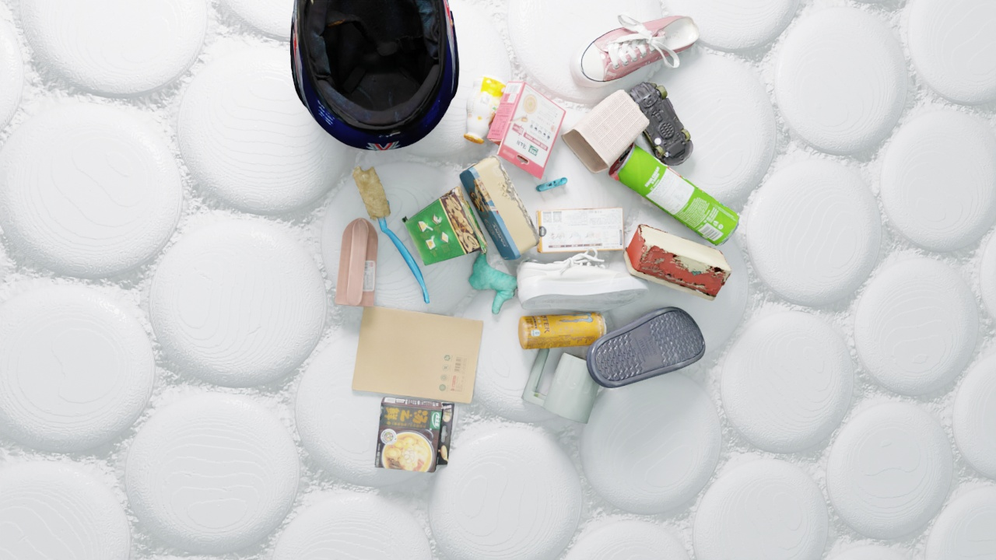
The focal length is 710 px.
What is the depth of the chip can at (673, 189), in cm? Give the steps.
Opposite edges: (619, 157), (733, 233)
Physical size parallel to the image plane ≈ 23.9 cm
Apparent size = √((733 - 619)² + (233 - 157)²) = 137 px
Distance = focal length × physical size / apparent size = 710 × 23.9 / 137 = 123.9 cm
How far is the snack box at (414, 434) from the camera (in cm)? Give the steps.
Opposite edges: (378, 430), (451, 438)
Physical size parallel to the image plane ≈ 12.6 cm
Apparent size = √((451 - 378)² + (438 - 430)²) = 73 px
Distance = focal length × physical size / apparent size = 710 × 12.6 / 73 = 122.5 cm
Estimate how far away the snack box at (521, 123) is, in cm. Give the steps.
Opposite edges: (539, 91), (512, 164)
Physical size parallel to the image plane ≈ 12.8 cm
Apparent size = √((539 - 512)² + (164 - 91)²) = 78 px
Distance = focal length × physical size / apparent size = 710 × 12.8 / 78 = 116.5 cm
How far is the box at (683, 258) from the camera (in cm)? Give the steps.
Opposite edges: (627, 246), (727, 279)
Physical size parallel to the image plane ≈ 18.2 cm
Apparent size = √((727 - 627)² + (279 - 246)²) = 105 px
Distance = focal length × physical size / apparent size = 710 × 18.2 / 105 = 123.1 cm
